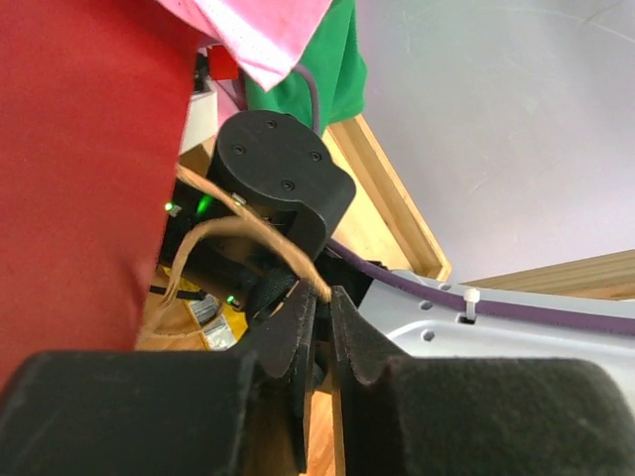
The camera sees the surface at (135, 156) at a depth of 161 mm.
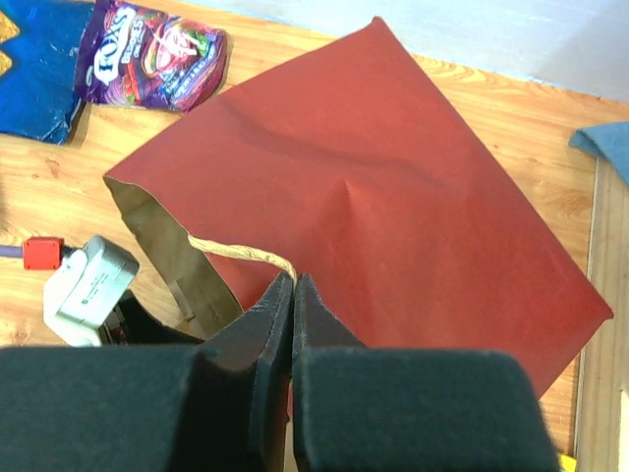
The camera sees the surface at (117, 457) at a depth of 29 mm.
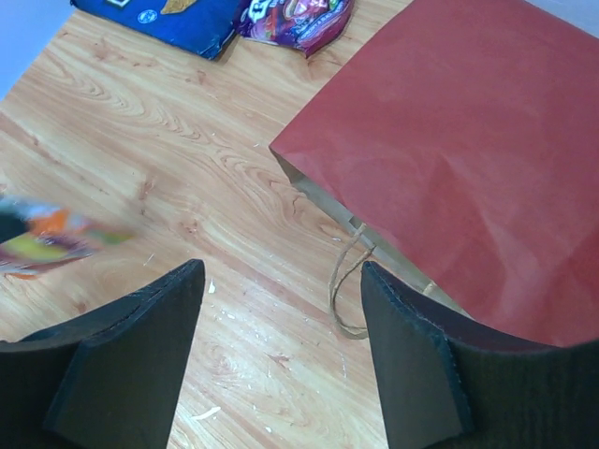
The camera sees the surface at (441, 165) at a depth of 299 mm.
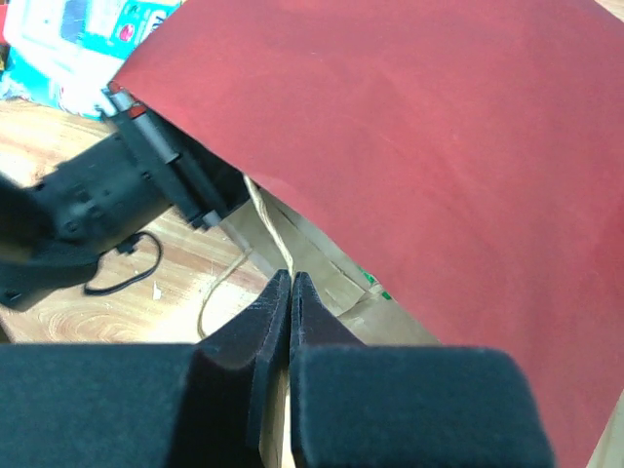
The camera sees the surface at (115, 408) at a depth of 30 mm.
